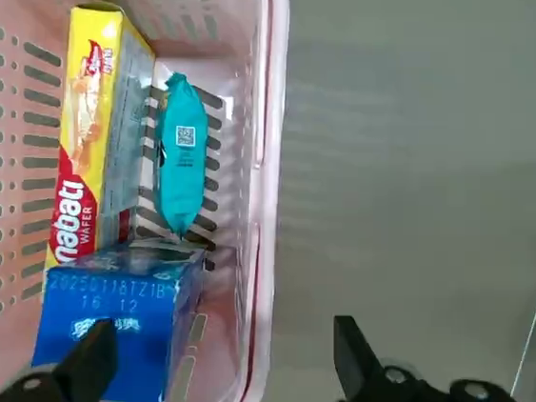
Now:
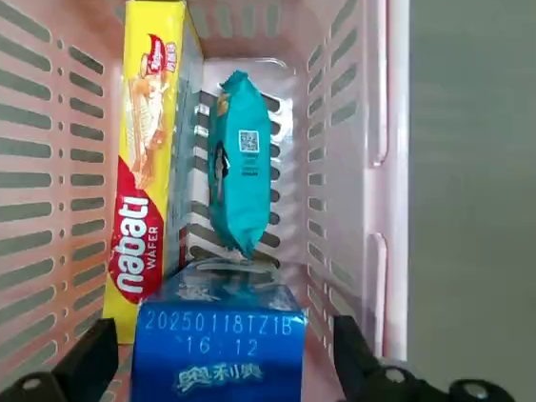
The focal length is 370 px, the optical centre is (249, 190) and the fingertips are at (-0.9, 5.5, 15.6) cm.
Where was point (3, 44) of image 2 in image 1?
out of view
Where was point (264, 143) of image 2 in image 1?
[200, 138]
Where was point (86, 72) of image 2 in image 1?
[42, 65]
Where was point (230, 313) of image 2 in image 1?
[117, 278]
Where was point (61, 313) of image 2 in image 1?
[9, 278]
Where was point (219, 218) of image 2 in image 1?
[158, 203]
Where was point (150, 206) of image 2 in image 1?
[85, 190]
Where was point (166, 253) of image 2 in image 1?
[100, 231]
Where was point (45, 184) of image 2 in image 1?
out of view
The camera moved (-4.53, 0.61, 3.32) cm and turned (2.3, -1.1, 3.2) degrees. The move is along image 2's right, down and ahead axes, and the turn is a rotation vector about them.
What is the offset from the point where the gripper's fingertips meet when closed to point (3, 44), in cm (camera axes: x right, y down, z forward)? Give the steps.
In image 1: out of view, so can't triangulate
Depth by eye: about 17.8 cm
Right of the camera: about -12.0 cm
Down from the camera: about -7.1 cm
Offset = (right, down, depth) - fingertips = (-12.0, -7.1, 17.8) - (-0.9, 5.5, 15.6) = (-11.1, -12.6, 2.2) cm
If I closed now, would that point be between the fingertips? no
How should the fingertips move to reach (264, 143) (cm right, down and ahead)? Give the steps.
In image 1: (200, 138)
Lens distortion: small
Without the rotation = (200, 138) rotated by (-2.3, 1.1, -3.2) degrees = (205, 156)
Disparity in x = 205 - 264 = -59 px
Pixels from centre = 205 - 249 = -44 px
Depth = (focal length * move right - pixels from centre * move ahead) / disparity = (370 * (-4.53) - (-44) * 3.32) / (-59) = (-1676.1 - (-146.08)) / (-59) = -1530.02 / (-59) = 25.9 cm
Right of the camera = (x - centre x) * depth / focal length = (264 - 249) * 25.9 / 370 = 1.1 cm
Down from the camera = (y - centre y) * depth / focal length = (143 - 190) * 25.9 / 370 = -3.3 cm
Offset = (right, down, depth) - fingertips = (1.1, -3.3, 25.9) - (-0.9, 5.5, 15.6) = (2.0, -8.8, 10.3) cm
If I closed now, would that point be between the fingertips? no
